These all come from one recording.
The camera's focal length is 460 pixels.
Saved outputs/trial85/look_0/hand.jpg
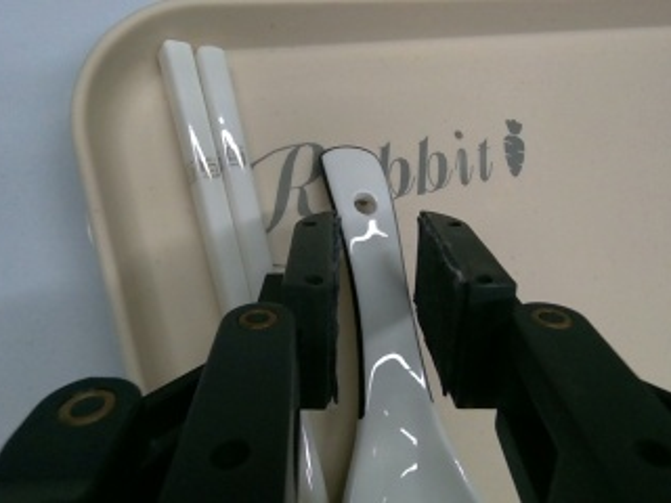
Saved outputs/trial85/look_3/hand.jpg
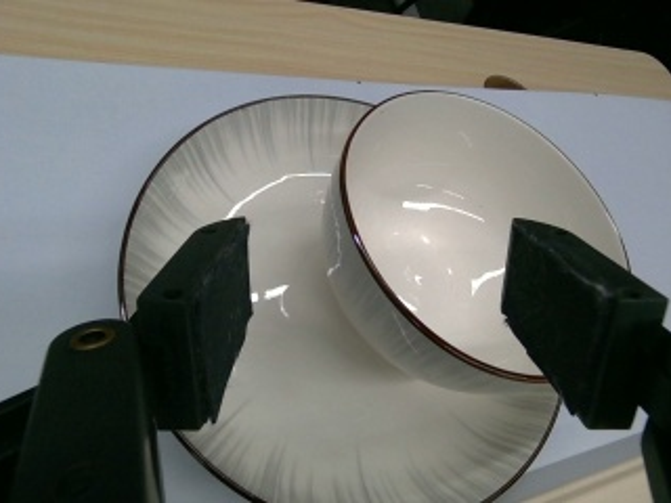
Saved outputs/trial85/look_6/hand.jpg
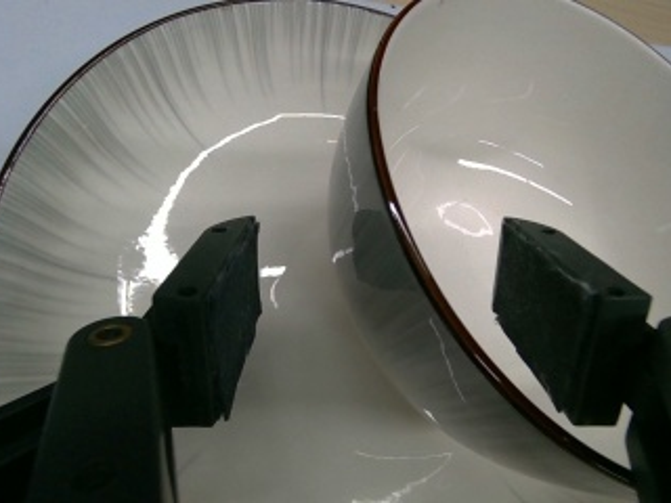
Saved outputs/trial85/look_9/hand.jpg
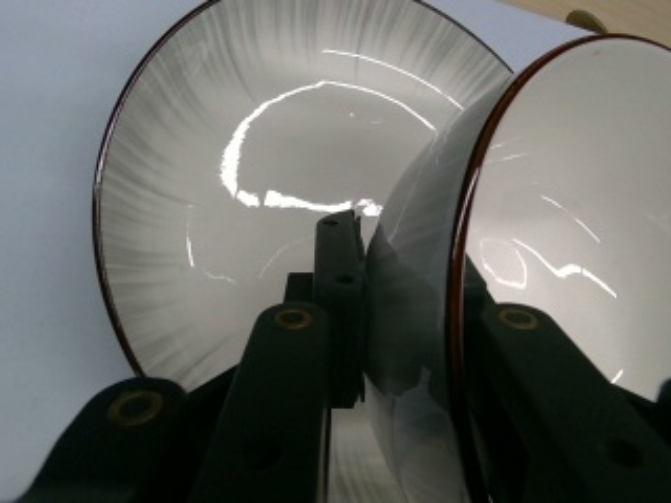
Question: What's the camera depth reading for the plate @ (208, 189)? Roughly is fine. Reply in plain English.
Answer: The plate @ (208, 189) sits about 0.15 m away.

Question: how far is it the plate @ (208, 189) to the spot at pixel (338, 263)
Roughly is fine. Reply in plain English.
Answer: Looks like 0.08 m.

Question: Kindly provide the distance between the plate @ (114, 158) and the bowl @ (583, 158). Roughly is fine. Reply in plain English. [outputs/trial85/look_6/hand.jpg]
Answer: My estimate is 0.13 m.

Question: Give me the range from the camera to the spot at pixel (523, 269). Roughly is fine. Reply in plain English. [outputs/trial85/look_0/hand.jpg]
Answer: The spot at pixel (523, 269) sits about 0.14 m away.

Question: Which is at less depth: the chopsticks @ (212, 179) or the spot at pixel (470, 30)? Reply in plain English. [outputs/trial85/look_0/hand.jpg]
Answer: Pretty sure it's the chopsticks @ (212, 179).

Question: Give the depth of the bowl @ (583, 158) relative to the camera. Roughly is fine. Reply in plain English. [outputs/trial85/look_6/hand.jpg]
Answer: The depth is 0.13 m.

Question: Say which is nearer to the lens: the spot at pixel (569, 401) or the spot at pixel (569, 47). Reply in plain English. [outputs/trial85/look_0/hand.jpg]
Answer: The spot at pixel (569, 401) is closer to the camera.

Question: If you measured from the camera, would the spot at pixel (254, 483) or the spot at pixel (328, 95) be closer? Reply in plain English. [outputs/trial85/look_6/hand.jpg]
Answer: The spot at pixel (254, 483) sits closer.

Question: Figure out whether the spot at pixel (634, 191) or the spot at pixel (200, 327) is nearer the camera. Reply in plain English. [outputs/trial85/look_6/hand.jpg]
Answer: The spot at pixel (200, 327) is nearer.

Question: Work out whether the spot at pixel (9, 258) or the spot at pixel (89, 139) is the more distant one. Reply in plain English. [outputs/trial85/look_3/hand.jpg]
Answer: The spot at pixel (89, 139) is more distant.

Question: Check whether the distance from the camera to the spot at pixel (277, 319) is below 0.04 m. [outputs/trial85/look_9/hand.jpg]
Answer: No

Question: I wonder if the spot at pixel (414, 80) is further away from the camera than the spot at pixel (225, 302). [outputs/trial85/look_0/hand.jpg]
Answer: Yes

